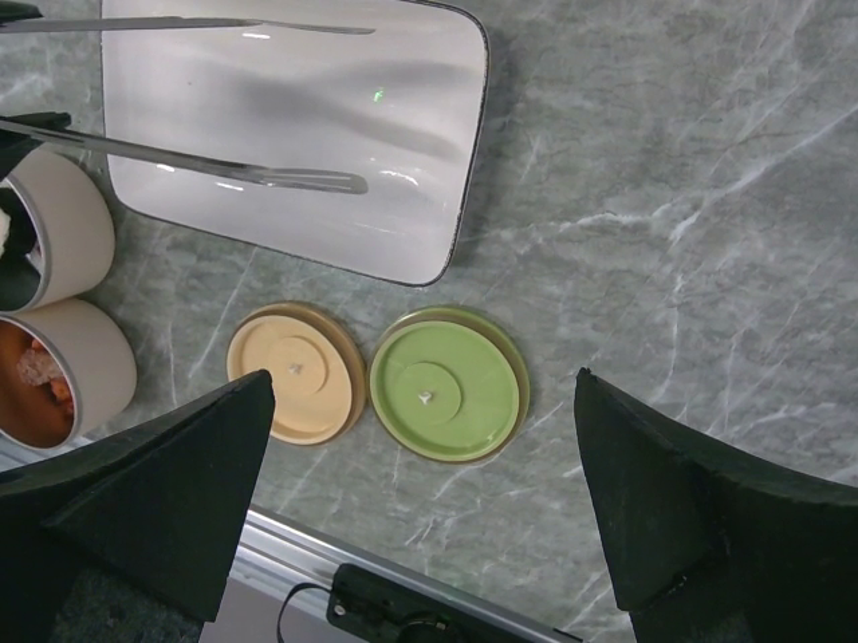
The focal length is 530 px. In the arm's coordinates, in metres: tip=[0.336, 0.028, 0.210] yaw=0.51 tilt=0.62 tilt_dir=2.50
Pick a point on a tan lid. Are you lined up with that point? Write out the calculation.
Tan lid: pixel (311, 358)
Spot straight below the gripper: (523, 254)
Error right in the picture ≈ -0.148 m
Error up in the picture ≈ -0.082 m
Picture right, in the arm's axes = (cos(yaw), sin(yaw)) = (cos(0.51), sin(0.51)) = (0.873, 0.488)
Picture up, in the arm's axes = (-sin(yaw), cos(yaw)) = (-0.488, 0.873)
Move = error right × picture right + error up × picture up = -0.148 × (0.873, 0.488) + (-0.082) × (-0.488, 0.873) = (-0.089, -0.144) m
Target = tip + move = (0.336, 0.028) + (-0.089, -0.144) = (0.247, -0.116) m
Distance to move = √((-0.089)² + (-0.144)²) = 0.169 m
Lined up (within 0.02 m)? 0.169 ≥ 0.02, so no
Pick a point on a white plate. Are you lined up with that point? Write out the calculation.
White plate: pixel (382, 106)
Spot straight below the gripper: (523, 254)
Error right in the picture ≈ -0.085 m
Error up in the picture ≈ 0.088 m
Picture right, in the arm's axes = (cos(yaw), sin(yaw)) = (cos(0.51), sin(0.51)) = (0.873, 0.488)
Picture up, in the arm's axes = (-sin(yaw), cos(yaw)) = (-0.488, 0.873)
Move = error right × picture right + error up × picture up = -0.085 × (0.873, 0.488) + 0.088 × (-0.488, 0.873) = (-0.117, 0.035) m
Target = tip + move = (0.336, 0.028) + (-0.117, 0.035) = (0.219, 0.063) m
Distance to move = √((-0.117)² + 0.035²) = 0.122 m
Lined up (within 0.02 m)? 0.122 ≥ 0.02, so no
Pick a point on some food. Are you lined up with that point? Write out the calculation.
Food: pixel (40, 369)
Spot straight below the gripper: (523, 254)
Error right in the picture ≈ -0.392 m
Error up in the picture ≈ -0.111 m
Picture right, in the arm's axes = (cos(yaw), sin(yaw)) = (cos(0.51), sin(0.51)) = (0.873, 0.488)
Picture up, in the arm's axes = (-sin(yaw), cos(yaw)) = (-0.488, 0.873)
Move = error right × picture right + error up × picture up = -0.392 × (0.873, 0.488) + (-0.111) × (-0.488, 0.873) = (-0.288, -0.288) m
Target = tip + move = (0.336, 0.028) + (-0.288, -0.288) = (0.048, -0.260) m
Distance to move = √((-0.288)² + (-0.288)²) = 0.407 m
Lined up (within 0.02 m)? 0.407 ≥ 0.02, so no
